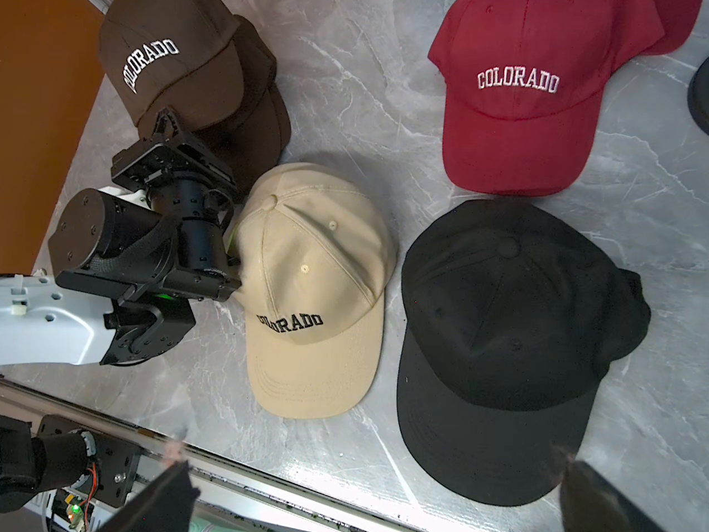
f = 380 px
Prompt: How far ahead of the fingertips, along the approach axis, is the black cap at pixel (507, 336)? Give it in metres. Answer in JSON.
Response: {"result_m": 0.164}

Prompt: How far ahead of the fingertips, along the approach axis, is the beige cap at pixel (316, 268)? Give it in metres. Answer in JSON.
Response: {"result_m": 0.266}

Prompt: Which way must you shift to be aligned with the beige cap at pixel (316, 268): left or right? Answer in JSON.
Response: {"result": "left"}

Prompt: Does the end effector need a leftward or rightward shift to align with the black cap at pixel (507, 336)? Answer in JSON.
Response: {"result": "right"}

